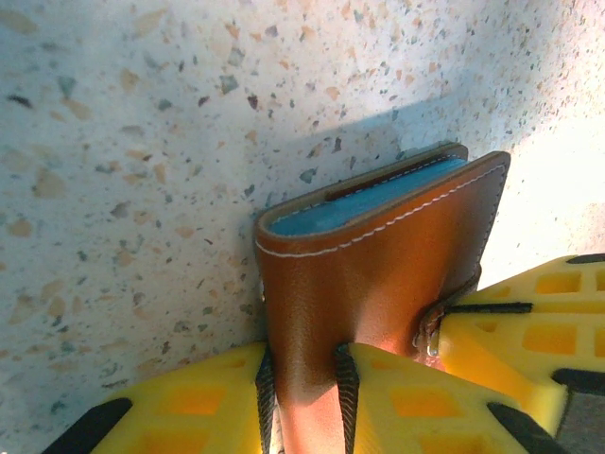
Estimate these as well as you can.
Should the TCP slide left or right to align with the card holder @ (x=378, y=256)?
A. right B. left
A
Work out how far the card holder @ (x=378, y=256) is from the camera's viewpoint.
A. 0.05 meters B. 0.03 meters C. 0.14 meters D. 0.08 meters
D
